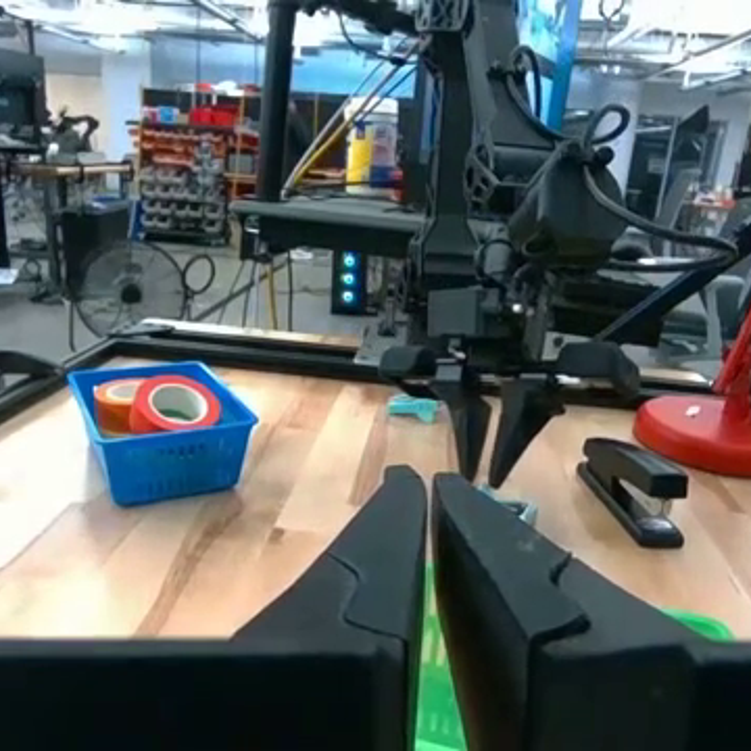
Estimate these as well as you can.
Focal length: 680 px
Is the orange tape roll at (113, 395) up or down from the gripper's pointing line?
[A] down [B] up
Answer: A
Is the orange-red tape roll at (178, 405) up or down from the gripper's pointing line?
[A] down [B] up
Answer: A
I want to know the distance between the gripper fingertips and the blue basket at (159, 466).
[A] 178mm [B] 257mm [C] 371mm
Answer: C
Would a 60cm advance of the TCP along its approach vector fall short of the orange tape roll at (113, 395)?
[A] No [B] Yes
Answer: A
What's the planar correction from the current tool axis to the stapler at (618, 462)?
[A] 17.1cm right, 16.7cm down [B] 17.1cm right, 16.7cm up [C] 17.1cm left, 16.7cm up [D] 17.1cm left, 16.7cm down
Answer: A
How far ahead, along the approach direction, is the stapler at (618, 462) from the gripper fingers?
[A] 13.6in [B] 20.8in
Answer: A
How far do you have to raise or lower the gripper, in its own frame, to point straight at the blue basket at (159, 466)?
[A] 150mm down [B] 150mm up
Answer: A
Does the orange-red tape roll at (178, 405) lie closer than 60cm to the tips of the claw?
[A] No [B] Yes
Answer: B
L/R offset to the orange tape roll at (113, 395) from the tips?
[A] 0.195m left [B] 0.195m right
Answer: A
